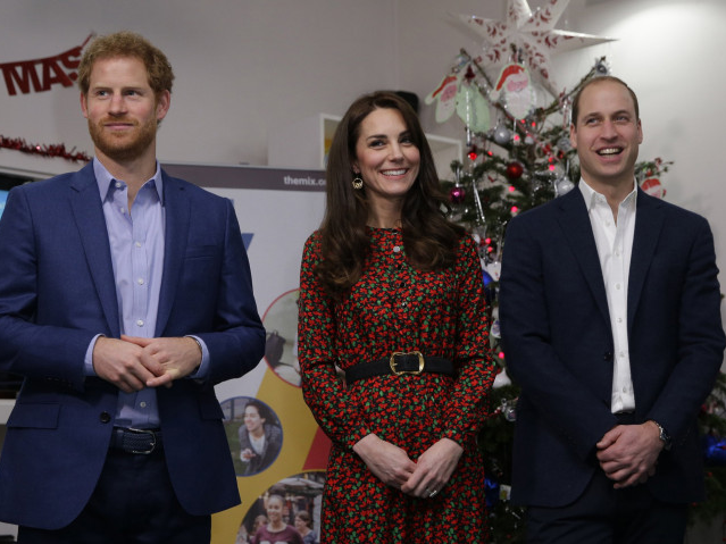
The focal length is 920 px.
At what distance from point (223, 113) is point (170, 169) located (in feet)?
6.95

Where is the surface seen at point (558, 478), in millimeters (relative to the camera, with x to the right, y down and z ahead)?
(462, 489, 2176)

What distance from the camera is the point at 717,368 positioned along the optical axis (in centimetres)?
225

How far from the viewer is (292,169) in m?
3.77

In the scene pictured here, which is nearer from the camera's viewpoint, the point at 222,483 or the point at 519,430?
the point at 222,483

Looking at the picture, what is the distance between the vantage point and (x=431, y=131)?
6272mm

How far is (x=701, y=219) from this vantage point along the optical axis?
94.3 inches

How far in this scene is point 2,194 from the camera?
12.3ft

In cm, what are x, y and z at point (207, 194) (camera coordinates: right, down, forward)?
(-36, -18, 213)

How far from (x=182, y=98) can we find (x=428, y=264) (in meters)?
3.50

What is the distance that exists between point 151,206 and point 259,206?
1.67 meters

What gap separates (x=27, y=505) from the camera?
1.76 meters

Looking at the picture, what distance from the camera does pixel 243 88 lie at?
574 cm

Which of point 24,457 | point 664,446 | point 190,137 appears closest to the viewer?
point 24,457

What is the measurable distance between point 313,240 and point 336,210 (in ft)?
0.35

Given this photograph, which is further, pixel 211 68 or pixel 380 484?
pixel 211 68

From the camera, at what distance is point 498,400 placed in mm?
3725

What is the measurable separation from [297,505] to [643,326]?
172 centimetres

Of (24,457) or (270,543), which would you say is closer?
(24,457)

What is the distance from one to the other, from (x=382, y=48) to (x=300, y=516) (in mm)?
3984

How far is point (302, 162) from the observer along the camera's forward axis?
5.29 meters

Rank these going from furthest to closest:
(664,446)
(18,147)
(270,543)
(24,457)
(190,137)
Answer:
(190,137)
(18,147)
(270,543)
(664,446)
(24,457)

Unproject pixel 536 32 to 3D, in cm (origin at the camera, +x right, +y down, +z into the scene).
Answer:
(87, -120, 460)
